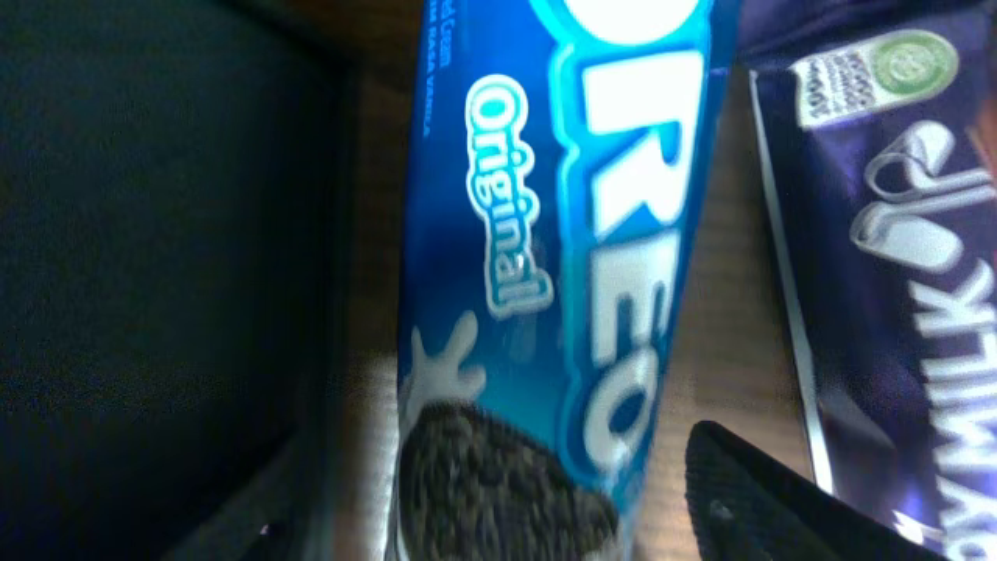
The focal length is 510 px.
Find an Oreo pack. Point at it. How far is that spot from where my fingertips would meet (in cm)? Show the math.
Where the fingertips would meet: at (492, 464), depth ≈ 9.5 cm
Oreo pack: at (569, 86), depth ≈ 6.3 cm
Ahead = object depth - fingertip depth = 6.3 - 9.5 = -3.2 cm
Right of the fingertips ≈ 1.0 cm
Down from the fingertips ≈ -5.9 cm
Distance = sqrt(ahead^2 + right^2 + down^2) = sqrt((-3.2)^2 + 1.0^2 + (-5.9)^2) = 6.8 cm
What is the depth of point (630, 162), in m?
0.065
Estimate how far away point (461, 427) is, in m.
0.071
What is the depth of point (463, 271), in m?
0.069
